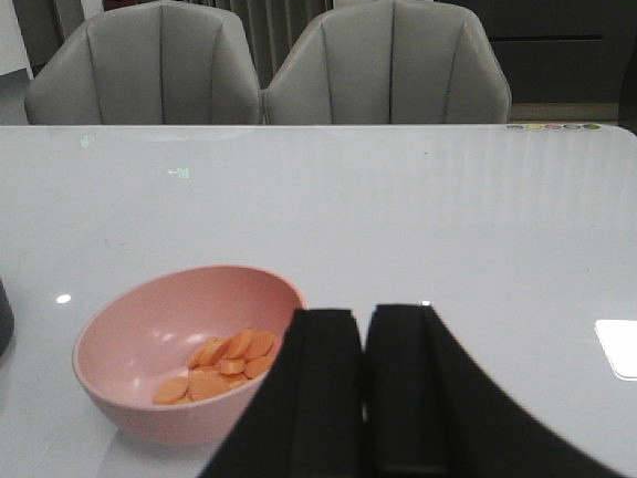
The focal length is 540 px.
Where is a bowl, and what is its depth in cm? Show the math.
Position in the image: (144, 336)
Opposite edges: (129, 432), (222, 266)
Size in pixels = sqrt((222 - 129)^2 + (432 - 266)^2) = 190 px
True size ≈ 12.6 cm
Distance from the camera = focal length * true size / size in pixels = 540 * 12.6 / 190 = 35.8 cm
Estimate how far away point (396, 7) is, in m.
1.149
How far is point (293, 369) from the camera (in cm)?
9.0
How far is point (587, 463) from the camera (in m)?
0.066
